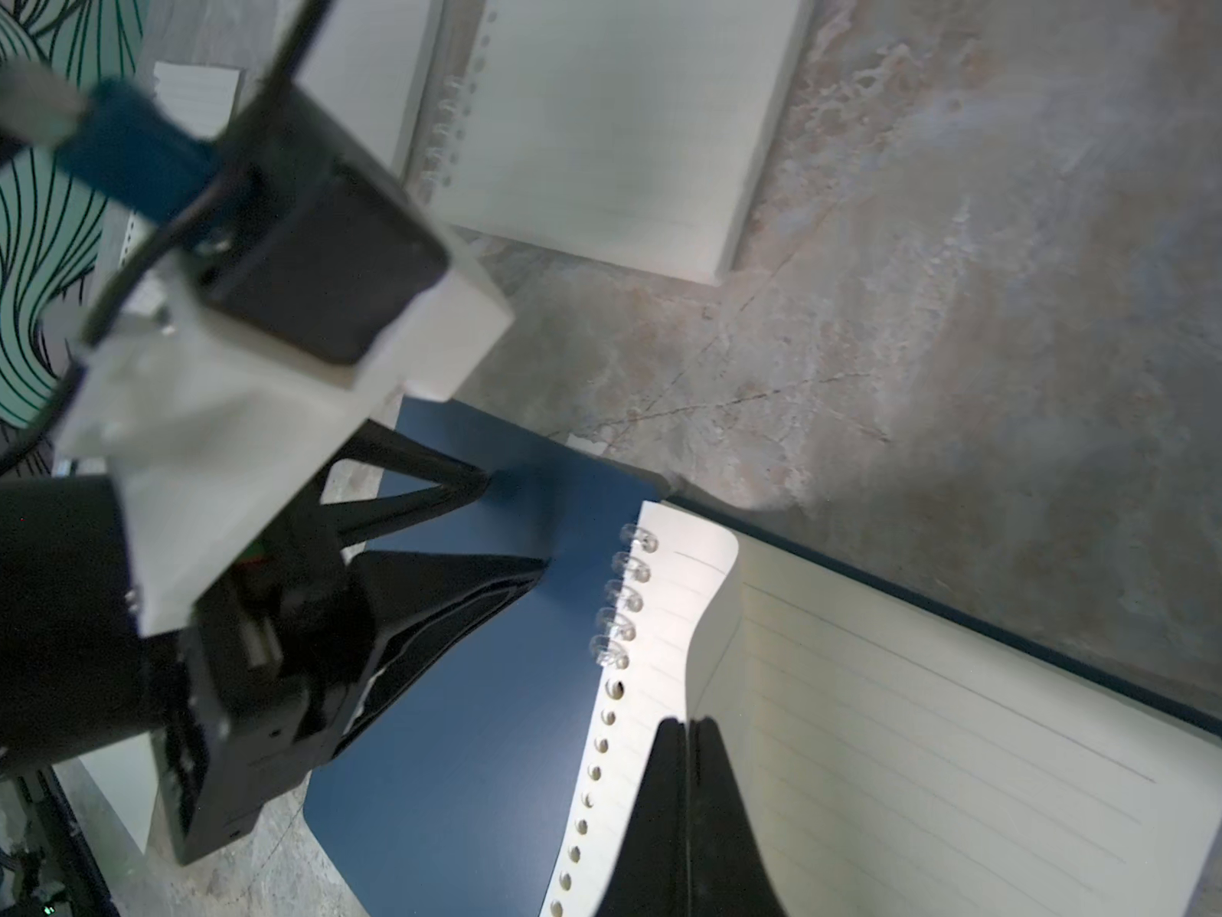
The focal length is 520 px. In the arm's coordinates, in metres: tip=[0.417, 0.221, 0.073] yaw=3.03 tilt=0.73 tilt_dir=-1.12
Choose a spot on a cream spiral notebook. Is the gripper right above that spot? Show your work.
Cream spiral notebook: pixel (957, 783)
Spot straight below the gripper: (774, 663)
Error right in the picture: about 0.048 m
Error up in the picture: about -0.023 m
Picture right, in the arm's axes = (cos(yaw), sin(yaw)) = (cos(3.03), sin(3.03)) = (-0.994, 0.111)
Picture up, in the arm's axes = (-sin(yaw), cos(yaw)) = (-0.111, -0.994)
Move = error right * picture right + error up * picture up = 0.048 * (-0.994, 0.111) + (-0.023) * (-0.111, -0.994) = (-0.045, 0.028) m
New position = tip + move = (0.417, 0.221) + (-0.045, 0.028) = (0.372, 0.249) m
Length of the move = sqrt((-0.045)^2 + 0.028^2) = 0.053 m
Lined up (within 0.02 m)? 0.053 >= 0.02, so no
